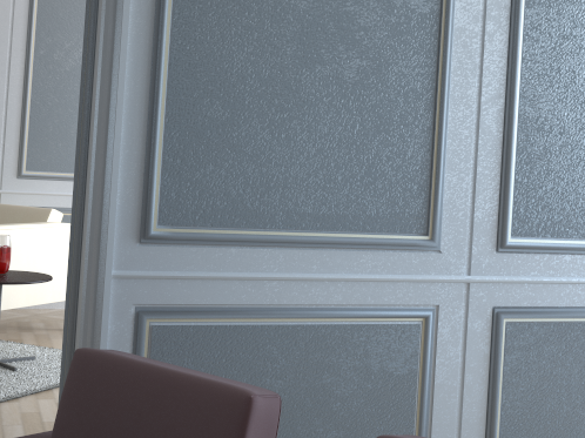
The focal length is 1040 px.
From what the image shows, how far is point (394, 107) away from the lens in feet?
9.27

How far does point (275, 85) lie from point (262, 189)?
275mm

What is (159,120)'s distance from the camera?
8.64 ft

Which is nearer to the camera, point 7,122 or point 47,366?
point 47,366

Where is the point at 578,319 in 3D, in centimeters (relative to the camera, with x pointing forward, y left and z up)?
(304, -84, -30)

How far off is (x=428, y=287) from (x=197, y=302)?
2.10 feet

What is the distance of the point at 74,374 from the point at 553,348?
63.9 inches

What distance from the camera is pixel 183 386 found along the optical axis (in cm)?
169

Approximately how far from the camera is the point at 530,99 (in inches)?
116

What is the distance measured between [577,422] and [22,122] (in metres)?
4.00

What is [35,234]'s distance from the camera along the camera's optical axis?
5253mm

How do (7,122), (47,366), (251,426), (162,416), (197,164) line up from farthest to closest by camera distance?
(7,122)
(47,366)
(197,164)
(162,416)
(251,426)

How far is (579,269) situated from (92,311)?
139cm

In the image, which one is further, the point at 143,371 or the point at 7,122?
the point at 7,122

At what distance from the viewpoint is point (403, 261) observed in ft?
9.41

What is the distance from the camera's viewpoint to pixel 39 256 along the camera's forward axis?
17.3 feet

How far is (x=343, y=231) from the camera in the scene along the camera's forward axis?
282 cm

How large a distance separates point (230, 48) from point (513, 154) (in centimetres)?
87

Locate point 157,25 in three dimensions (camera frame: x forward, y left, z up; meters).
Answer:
(2.62, 0.34, 0.49)

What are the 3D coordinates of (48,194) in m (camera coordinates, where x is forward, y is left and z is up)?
(6.15, 1.39, 0.15)

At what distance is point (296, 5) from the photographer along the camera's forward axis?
8.94 ft

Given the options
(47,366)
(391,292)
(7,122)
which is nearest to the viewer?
(391,292)

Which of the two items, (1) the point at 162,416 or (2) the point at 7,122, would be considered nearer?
(1) the point at 162,416
